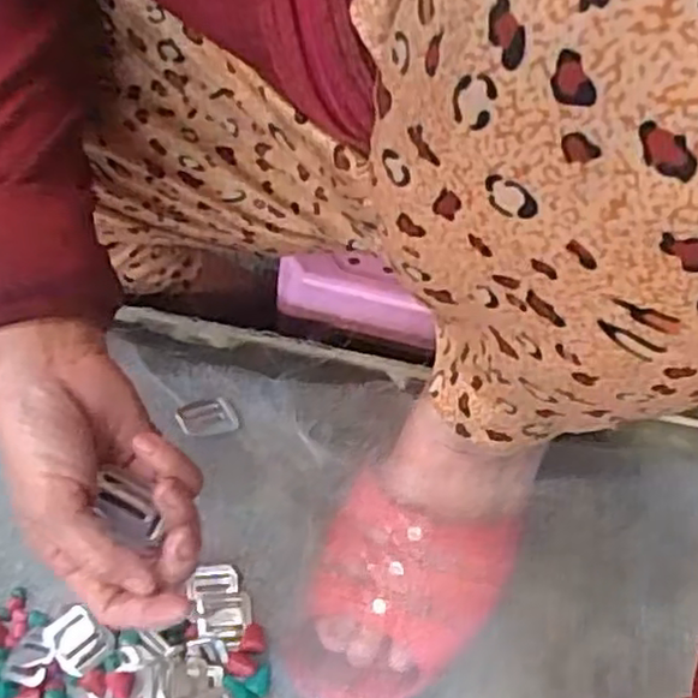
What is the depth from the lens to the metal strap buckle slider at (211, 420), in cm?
53.2
